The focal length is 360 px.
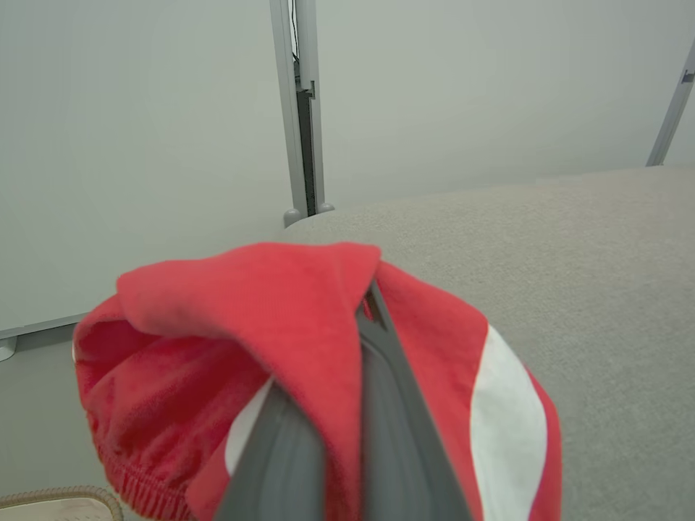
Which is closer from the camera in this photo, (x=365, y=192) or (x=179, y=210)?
(x=179, y=210)

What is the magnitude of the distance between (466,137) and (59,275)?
917mm

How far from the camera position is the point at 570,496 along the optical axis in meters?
0.188

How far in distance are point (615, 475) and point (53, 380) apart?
0.910 m

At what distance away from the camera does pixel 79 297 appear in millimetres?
726

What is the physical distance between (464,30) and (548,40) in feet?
0.701

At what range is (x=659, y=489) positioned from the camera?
0.187 metres

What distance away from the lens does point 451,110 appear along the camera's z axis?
0.765 m

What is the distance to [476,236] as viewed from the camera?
405mm

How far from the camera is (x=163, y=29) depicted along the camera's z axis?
0.543 metres

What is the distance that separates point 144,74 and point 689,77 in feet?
4.255

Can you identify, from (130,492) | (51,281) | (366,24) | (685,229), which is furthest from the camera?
(51,281)

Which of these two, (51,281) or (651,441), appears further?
(51,281)

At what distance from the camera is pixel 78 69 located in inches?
20.98

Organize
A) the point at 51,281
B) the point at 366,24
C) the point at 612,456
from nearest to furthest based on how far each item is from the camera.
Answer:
the point at 612,456 < the point at 366,24 < the point at 51,281

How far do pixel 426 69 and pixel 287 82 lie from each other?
280 mm

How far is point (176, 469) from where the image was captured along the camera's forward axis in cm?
10.4

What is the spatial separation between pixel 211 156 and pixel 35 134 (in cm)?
27.8

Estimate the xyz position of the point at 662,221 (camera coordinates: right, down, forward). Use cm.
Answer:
(38.3, -4.8, 41.4)

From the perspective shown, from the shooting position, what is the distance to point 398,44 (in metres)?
0.658

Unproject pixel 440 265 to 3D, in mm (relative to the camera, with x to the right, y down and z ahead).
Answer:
(94, 5, 360)

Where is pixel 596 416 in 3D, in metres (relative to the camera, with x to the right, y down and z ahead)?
(0.159, 0.100, 0.220)

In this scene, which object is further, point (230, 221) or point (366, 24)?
point (230, 221)
